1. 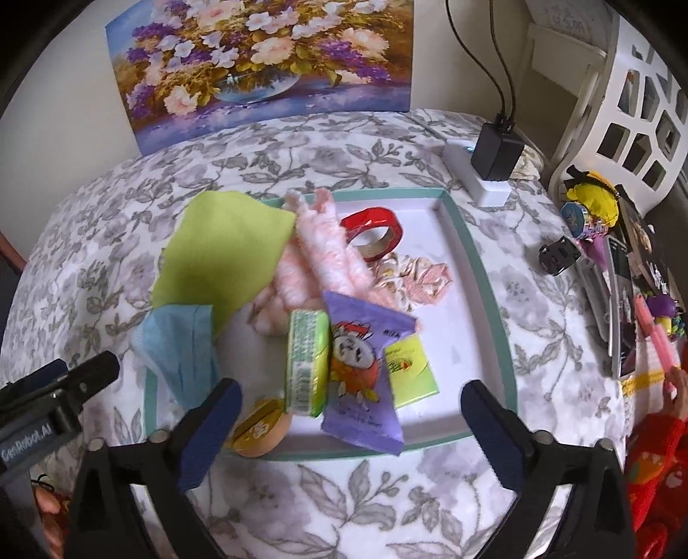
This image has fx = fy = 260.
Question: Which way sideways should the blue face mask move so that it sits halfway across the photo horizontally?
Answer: Right.

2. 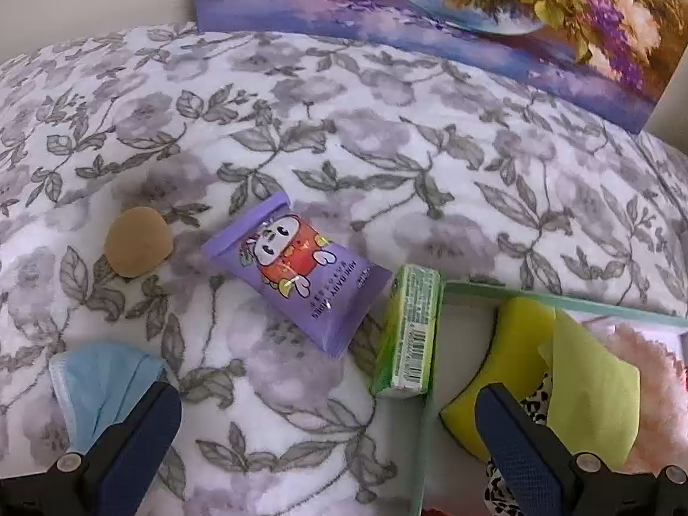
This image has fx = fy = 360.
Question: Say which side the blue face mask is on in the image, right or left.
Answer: Left.

